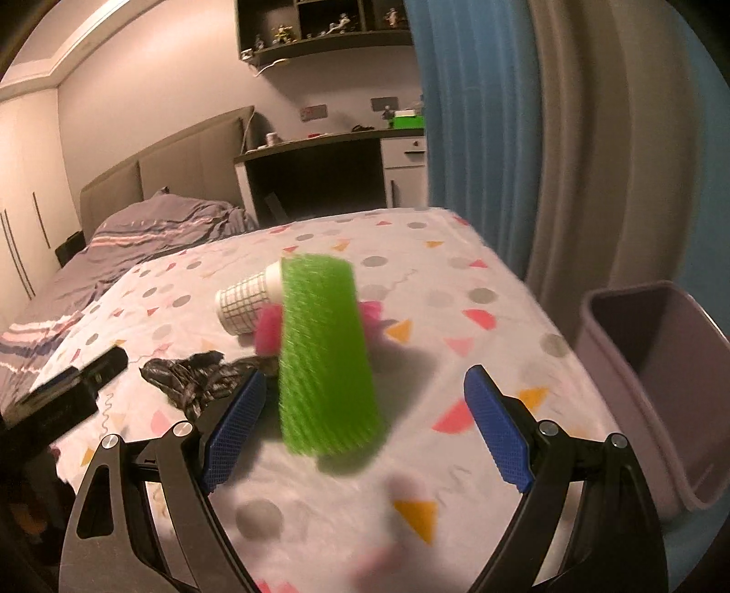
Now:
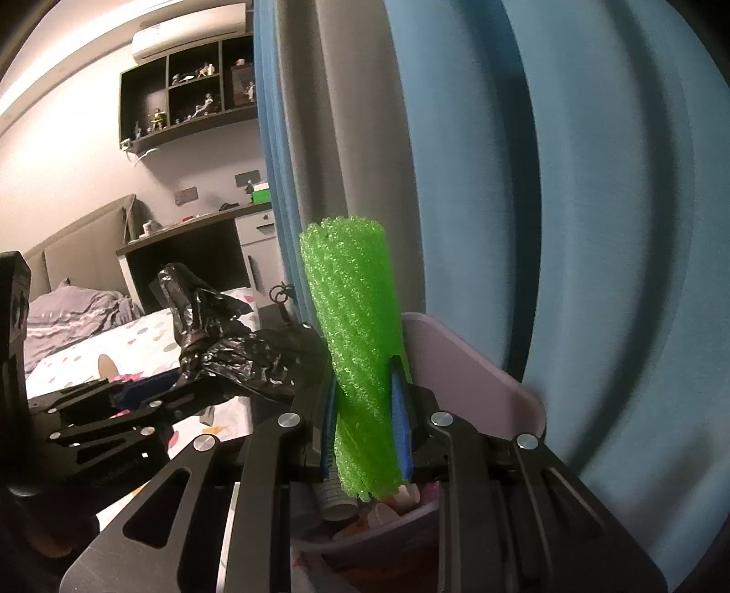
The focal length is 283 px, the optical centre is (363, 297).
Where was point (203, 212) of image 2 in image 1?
[332, 131]
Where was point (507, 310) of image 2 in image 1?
out of view
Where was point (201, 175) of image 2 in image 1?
[332, 95]
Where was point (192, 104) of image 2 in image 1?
[326, 21]
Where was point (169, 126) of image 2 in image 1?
[299, 39]
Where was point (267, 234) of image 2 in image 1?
[414, 161]
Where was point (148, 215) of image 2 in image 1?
[268, 128]
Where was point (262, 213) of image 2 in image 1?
[411, 138]
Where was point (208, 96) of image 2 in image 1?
[343, 16]
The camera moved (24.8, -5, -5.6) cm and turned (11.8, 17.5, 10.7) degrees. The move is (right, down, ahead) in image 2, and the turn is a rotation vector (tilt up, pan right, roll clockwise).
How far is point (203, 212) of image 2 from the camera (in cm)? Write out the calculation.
Same point in image 1: (332, 131)
Lens distortion: too large to triangulate
Estimated depth ≈ 167.6 cm
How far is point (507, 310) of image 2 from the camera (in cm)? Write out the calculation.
Same point in image 1: out of view, so can't triangulate
Estimated depth ≈ 22.4 cm
